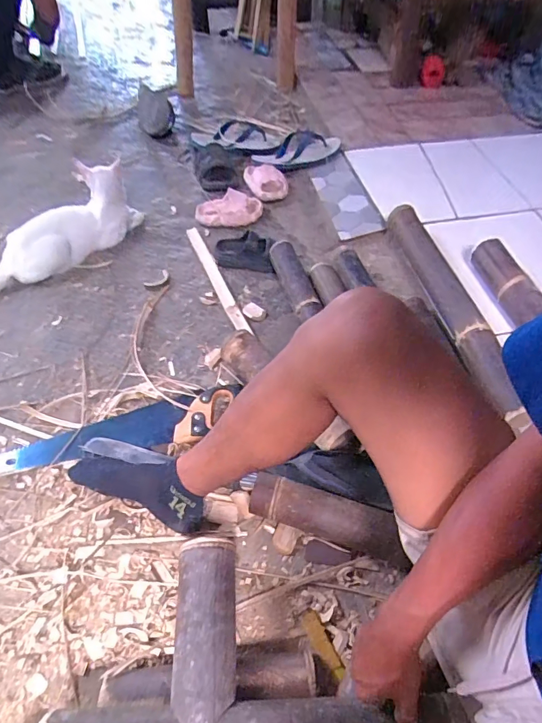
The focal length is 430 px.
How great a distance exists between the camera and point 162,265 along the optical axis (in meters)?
1.15

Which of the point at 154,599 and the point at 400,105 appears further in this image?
the point at 400,105

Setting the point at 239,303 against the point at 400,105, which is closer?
the point at 239,303

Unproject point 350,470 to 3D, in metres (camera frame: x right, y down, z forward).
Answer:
(0.134, 0.195, 0.693)

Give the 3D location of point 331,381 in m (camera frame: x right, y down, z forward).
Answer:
(0.063, 0.031, 0.450)

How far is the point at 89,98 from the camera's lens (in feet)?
5.36

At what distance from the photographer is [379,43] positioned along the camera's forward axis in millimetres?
1888

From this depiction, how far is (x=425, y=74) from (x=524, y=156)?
0.61 metres

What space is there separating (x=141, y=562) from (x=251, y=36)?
1898 mm

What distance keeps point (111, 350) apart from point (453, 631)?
2.725ft

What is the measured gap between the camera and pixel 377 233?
3.822 feet

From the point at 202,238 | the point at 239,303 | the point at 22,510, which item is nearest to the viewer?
the point at 22,510

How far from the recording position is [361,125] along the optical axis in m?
1.52

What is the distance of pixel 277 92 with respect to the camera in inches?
65.94

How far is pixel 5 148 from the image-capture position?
1.42 metres

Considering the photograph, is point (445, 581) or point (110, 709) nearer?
point (445, 581)

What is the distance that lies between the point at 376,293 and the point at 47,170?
127.2 centimetres

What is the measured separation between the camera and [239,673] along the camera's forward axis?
465mm

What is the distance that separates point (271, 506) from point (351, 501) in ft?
0.42

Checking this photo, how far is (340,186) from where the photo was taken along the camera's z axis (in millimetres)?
1305

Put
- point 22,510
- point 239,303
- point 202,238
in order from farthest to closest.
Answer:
point 202,238
point 239,303
point 22,510

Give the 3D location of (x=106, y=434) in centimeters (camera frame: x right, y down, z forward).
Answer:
(-30.1, 15.0, 77.9)

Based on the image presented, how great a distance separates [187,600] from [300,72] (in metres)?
1.67
